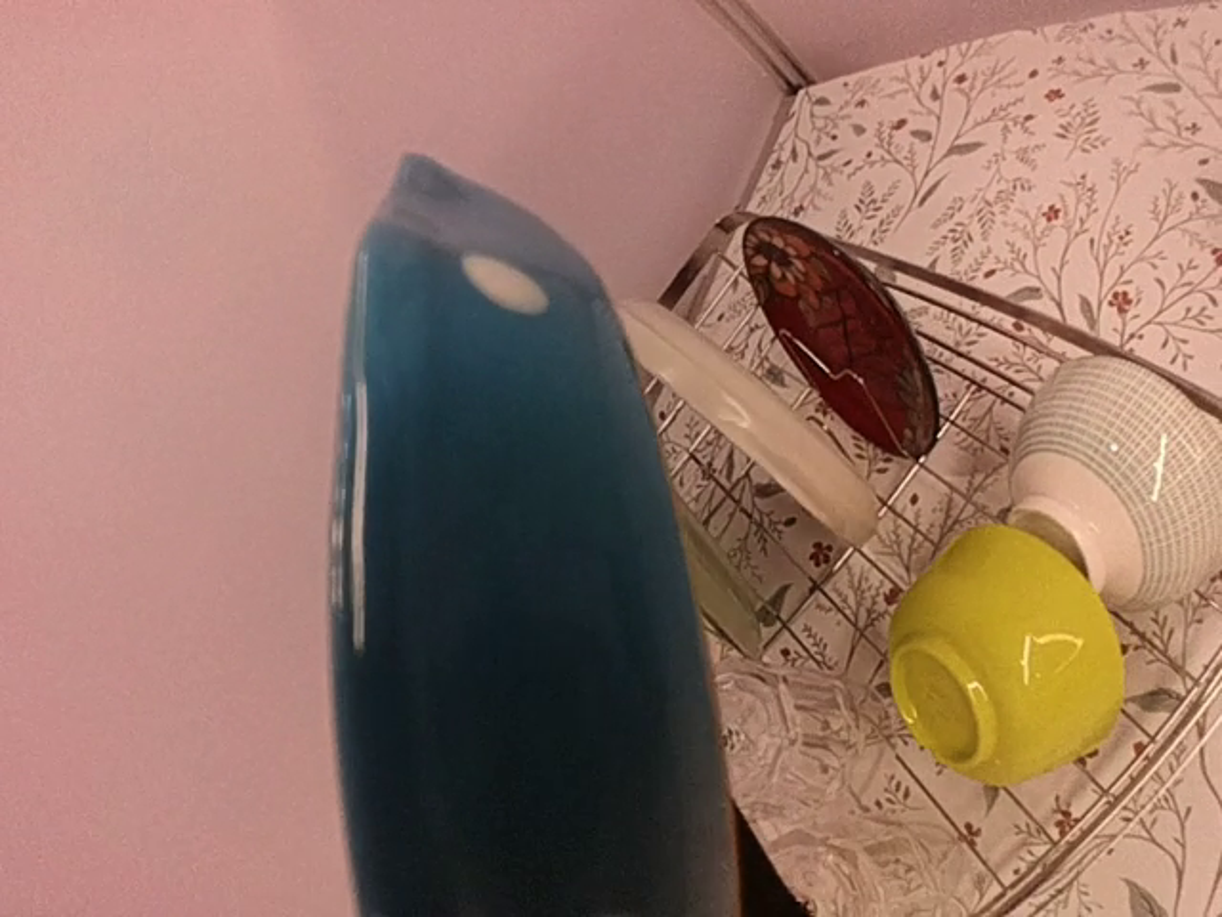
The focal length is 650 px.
Carrying the white plate seen at (722, 392) to the rack seen at (990, 348) means a horizontal move to the right in the frame.
For the yellow-green bowl seen at (1007, 667) to get to the white plate seen at (722, 392), it must be dragged across the image to the left.
Pushing the dark red plate seen at (842, 329) to the yellow-green bowl seen at (1007, 667) moves it, in depth from the camera, closer
The answer for where the yellow-green bowl seen at (1007, 667) is vertically in the image relative to the white plate seen at (722, 392) is down.
the on-screen vertical direction for getting the dark red plate seen at (842, 329) to the yellow-green bowl seen at (1007, 667) is down
Vertical direction in the photo, the yellow-green bowl seen at (1007, 667) to the rack seen at (990, 348): up.
